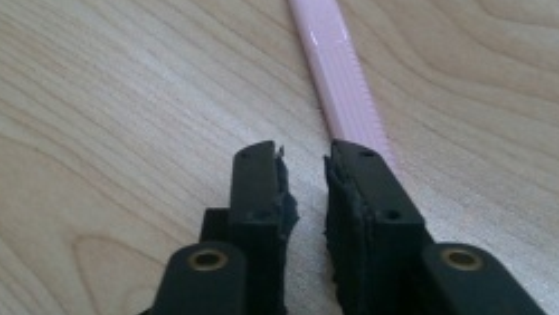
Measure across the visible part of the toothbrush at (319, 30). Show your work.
Actual span ≈ 1.2 cm
Endpoints: (302, 37), (342, 23)
Span in pixels = sqrt((342 - 302)^2 + (37 - 23)^2) = 42 px
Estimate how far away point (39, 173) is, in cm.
13.2
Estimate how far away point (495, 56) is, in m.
0.133
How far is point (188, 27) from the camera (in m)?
0.147
